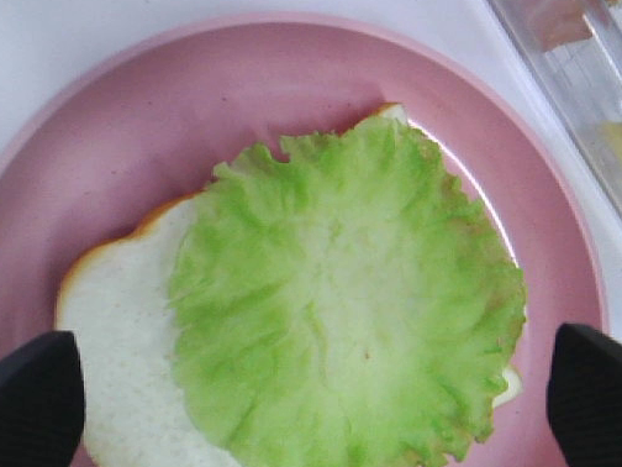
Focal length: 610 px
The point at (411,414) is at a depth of 197 millimetres.
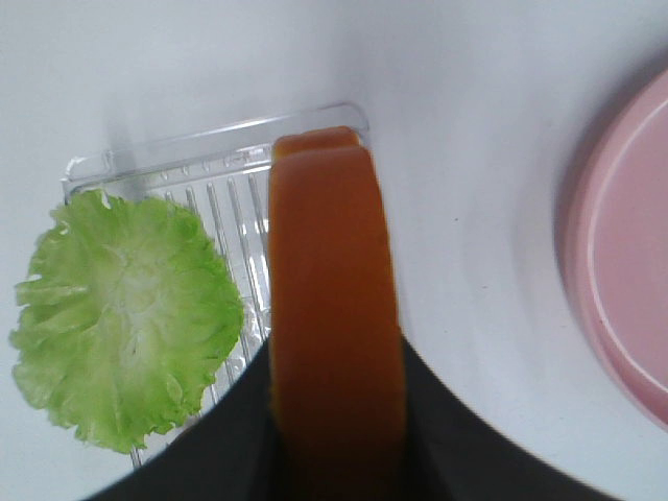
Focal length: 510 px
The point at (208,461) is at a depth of 67 millimetres.
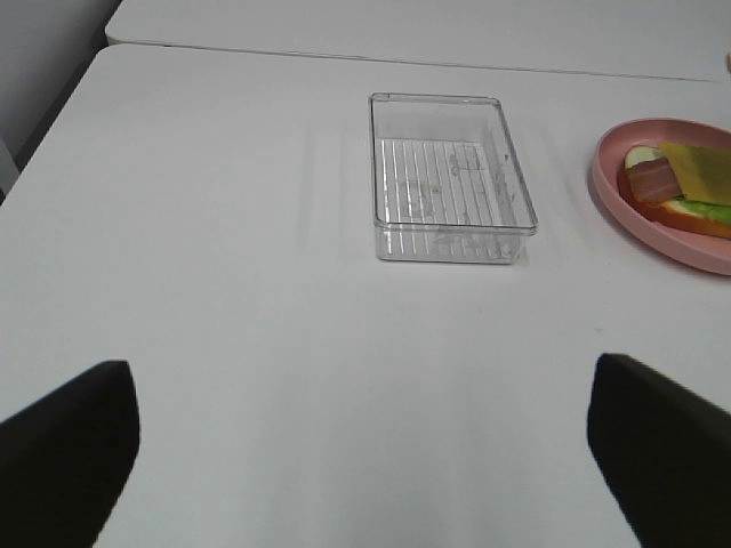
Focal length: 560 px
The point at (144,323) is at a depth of 418 millimetres.
